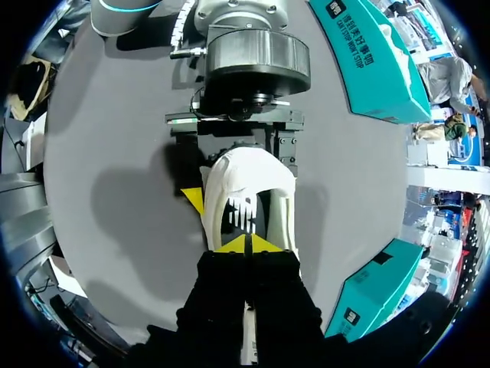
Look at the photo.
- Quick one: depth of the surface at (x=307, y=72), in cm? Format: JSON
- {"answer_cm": 7.7}
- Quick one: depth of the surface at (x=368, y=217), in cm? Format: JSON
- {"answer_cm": 29.6}
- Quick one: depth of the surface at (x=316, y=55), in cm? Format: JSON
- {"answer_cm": 23.5}
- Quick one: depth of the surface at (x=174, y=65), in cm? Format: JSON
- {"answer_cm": 17.3}
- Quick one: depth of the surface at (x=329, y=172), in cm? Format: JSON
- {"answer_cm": 25.1}
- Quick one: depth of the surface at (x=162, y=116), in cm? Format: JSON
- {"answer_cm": 17.6}
